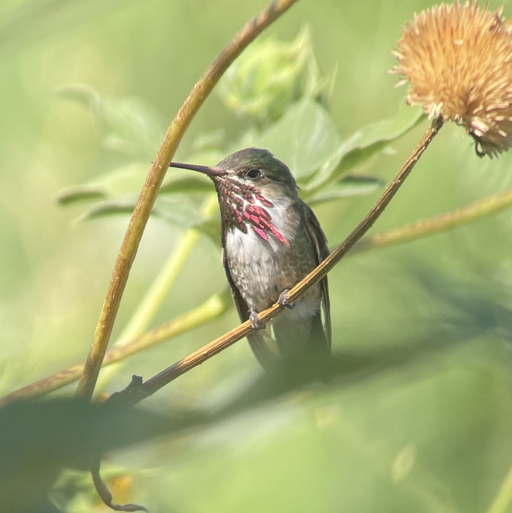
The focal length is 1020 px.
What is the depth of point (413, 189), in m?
0.304
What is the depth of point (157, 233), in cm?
35.3
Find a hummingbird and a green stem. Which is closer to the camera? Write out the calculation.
Hummingbird: pixel (270, 254), depth ≈ 34.6 cm
Green stem: pixel (159, 288), depth ≈ 27.4 cm
Depths: 27.4 < 34.6
Closer to the camera: green stem
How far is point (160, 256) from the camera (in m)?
0.352
